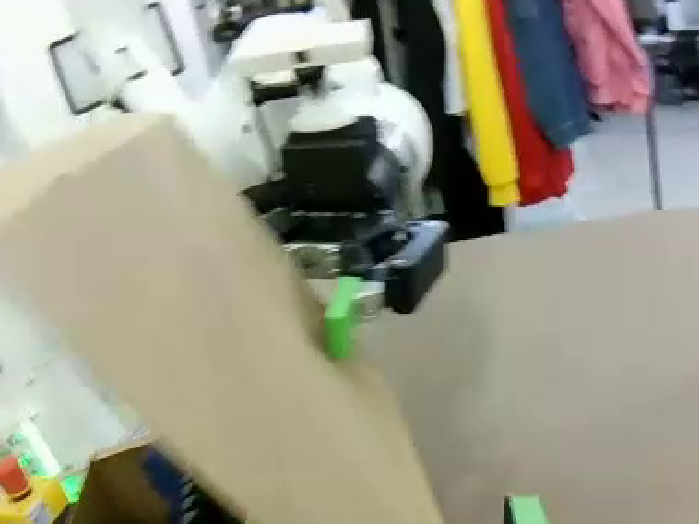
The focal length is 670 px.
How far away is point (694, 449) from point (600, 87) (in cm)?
158.7

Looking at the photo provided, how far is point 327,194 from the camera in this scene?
14.86 inches

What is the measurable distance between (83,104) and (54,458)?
530mm

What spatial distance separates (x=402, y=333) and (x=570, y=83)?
1.275 m

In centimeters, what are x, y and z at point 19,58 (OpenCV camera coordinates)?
(-95.0, -60.9, 172.2)

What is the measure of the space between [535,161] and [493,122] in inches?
6.36

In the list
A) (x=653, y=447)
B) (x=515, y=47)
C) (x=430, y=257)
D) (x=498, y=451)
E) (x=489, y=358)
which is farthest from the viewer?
(x=515, y=47)

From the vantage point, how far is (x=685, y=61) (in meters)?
5.981

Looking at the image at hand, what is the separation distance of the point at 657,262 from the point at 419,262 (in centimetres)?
40.7

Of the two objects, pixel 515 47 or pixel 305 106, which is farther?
pixel 515 47

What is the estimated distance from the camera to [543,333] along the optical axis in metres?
0.545

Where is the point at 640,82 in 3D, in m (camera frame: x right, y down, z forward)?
(0.799, -0.520, 1.707)

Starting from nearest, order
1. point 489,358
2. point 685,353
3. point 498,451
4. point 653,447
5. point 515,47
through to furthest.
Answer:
point 653,447, point 498,451, point 685,353, point 489,358, point 515,47

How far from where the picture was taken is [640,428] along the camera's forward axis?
1.281ft

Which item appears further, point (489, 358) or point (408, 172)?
point (489, 358)

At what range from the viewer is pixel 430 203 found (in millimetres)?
1819

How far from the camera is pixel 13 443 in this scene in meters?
0.738

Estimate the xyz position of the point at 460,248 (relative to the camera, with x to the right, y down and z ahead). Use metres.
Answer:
(0.131, -0.018, 0.793)

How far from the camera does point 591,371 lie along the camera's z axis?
0.469 m

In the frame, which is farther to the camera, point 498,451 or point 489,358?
point 489,358

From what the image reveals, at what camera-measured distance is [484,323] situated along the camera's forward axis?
59.3 cm

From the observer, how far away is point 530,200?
171.7cm

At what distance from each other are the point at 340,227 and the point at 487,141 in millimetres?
1358
